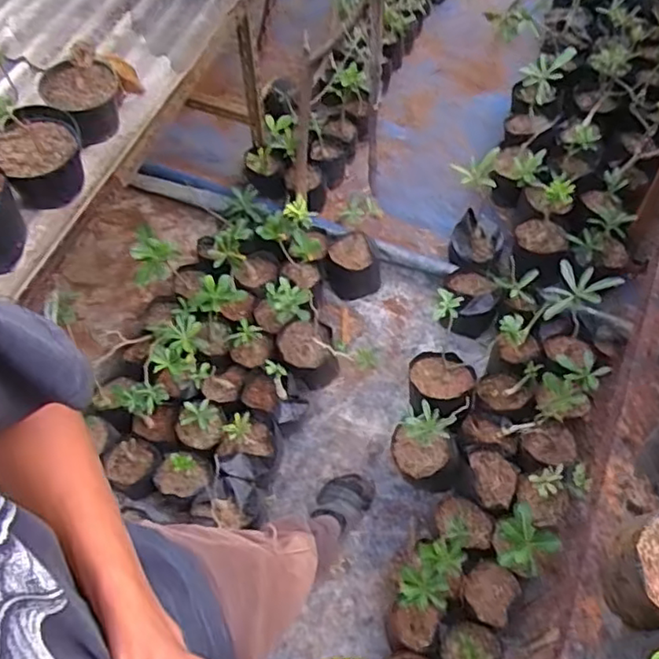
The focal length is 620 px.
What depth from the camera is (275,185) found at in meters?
1.886

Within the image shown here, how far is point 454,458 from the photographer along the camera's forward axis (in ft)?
4.754

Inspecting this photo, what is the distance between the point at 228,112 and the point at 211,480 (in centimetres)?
109.7

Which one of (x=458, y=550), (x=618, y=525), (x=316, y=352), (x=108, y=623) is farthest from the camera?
(x=316, y=352)

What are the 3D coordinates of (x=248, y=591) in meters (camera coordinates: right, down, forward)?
(-0.094, 0.307, 0.729)

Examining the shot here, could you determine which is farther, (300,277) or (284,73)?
(284,73)

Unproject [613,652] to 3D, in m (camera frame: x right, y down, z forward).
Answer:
(0.320, 0.363, 0.701)

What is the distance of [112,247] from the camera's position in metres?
1.920

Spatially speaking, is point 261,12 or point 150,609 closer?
point 150,609

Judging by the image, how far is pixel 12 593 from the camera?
1.001 feet

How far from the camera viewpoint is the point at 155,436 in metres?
1.518

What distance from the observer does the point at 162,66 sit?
1.356m

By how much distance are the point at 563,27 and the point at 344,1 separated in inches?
32.49

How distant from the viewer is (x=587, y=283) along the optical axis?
1421 mm

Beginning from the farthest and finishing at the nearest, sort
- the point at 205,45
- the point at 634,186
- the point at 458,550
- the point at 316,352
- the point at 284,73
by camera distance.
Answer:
the point at 284,73
the point at 634,186
the point at 316,352
the point at 205,45
the point at 458,550

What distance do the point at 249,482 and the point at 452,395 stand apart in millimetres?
529

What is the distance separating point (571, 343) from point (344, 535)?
0.727 meters

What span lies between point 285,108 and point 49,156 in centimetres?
95.4

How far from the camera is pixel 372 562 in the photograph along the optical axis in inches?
57.33

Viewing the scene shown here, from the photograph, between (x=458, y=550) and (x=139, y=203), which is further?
(x=139, y=203)

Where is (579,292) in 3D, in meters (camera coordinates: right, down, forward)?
(0.566, -0.084, 1.408)

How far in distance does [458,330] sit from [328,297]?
37.5cm

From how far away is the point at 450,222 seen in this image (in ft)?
6.511
